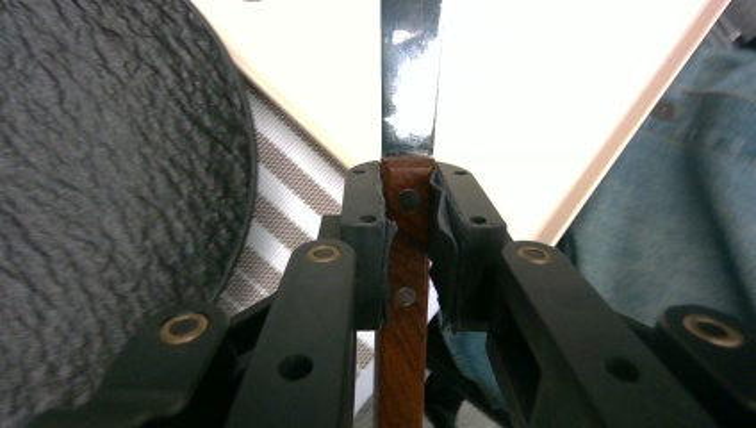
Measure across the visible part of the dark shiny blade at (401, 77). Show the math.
Real span ≈ 1.4 cm
Opposite edges: (382, 77), (435, 77)
Span in the image = 435 - 382 = 53 px
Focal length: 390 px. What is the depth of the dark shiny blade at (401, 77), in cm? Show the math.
Depth = focal length * real span / span in the image = 390 * 1.4 / 53 = 10.3 cm
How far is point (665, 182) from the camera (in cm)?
26.3
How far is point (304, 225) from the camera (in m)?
0.196
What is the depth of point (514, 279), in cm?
7.1
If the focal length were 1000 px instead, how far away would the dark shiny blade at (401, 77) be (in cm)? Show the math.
Depth = focal length * real span / span in the image = 1000 * 1.4 / 53 = 26.4 cm
